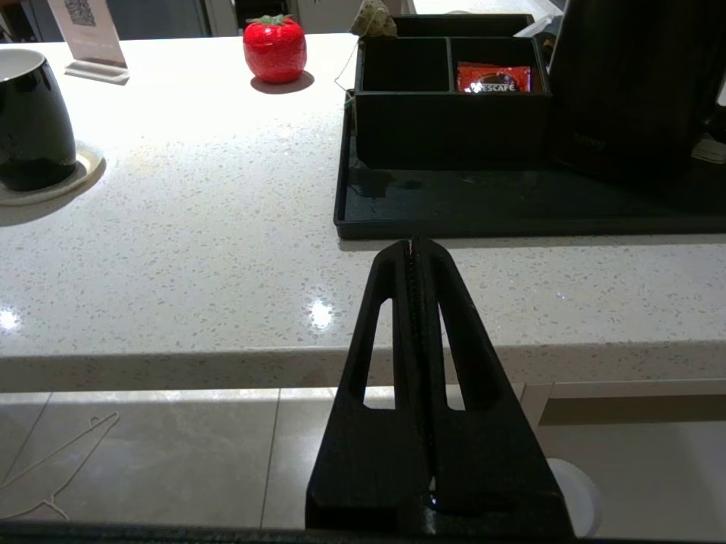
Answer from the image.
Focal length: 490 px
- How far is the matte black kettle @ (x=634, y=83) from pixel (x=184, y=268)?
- 35.2 cm.
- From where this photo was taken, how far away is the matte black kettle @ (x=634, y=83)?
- 35.7 cm.
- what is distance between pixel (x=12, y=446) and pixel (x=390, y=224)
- 124.9 cm.
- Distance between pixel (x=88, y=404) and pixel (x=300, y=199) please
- 114.4 cm.
